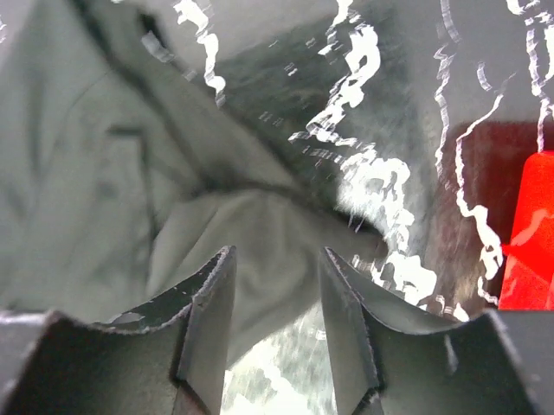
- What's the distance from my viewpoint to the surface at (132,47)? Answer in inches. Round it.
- 8 in
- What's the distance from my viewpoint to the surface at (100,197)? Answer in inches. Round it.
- 9 in
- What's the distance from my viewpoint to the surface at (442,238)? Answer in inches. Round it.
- 9 in
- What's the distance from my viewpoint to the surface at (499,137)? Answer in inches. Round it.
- 8 in
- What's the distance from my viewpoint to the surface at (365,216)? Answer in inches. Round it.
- 9 in
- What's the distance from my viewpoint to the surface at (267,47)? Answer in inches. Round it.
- 8 in
